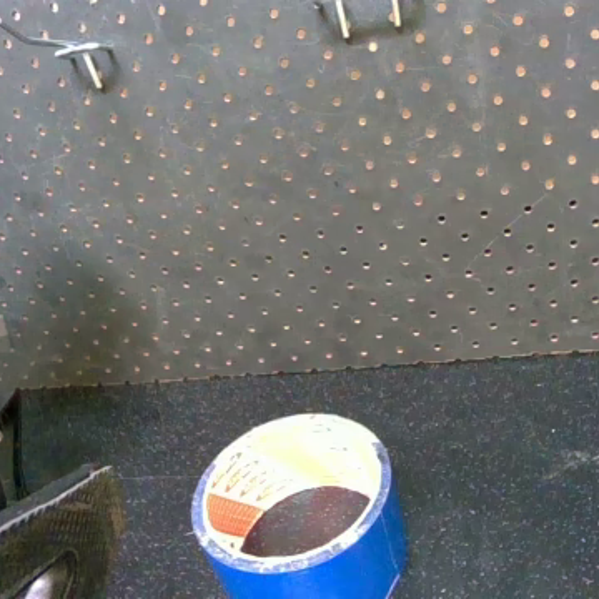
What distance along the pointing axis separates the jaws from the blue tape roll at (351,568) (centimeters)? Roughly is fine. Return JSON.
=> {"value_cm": 7}
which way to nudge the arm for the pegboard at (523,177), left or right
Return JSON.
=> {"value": "right"}
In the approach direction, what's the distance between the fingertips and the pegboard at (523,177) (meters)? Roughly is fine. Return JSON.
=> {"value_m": 0.24}
